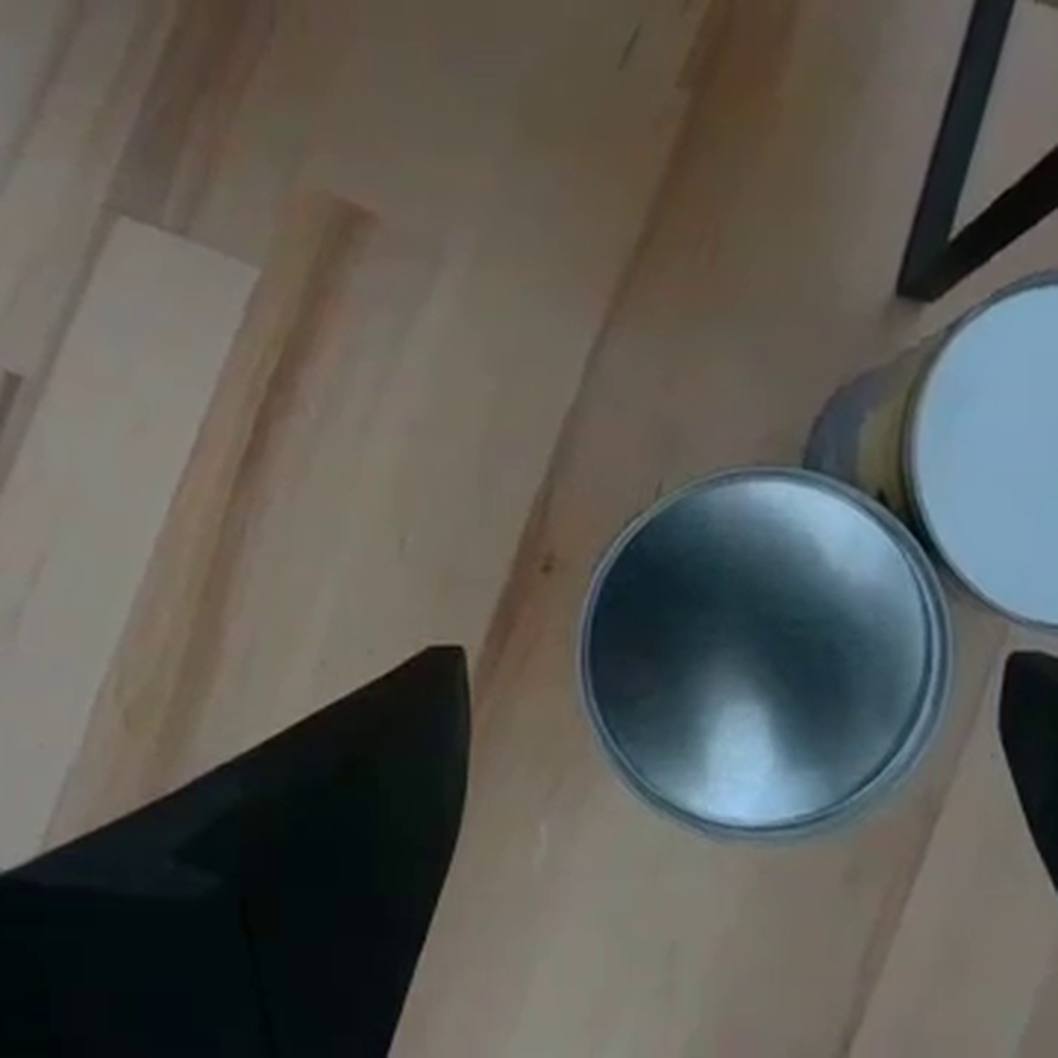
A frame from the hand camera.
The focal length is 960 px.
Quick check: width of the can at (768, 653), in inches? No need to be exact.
Around 3 in.
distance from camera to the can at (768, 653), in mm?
Around 174 mm.
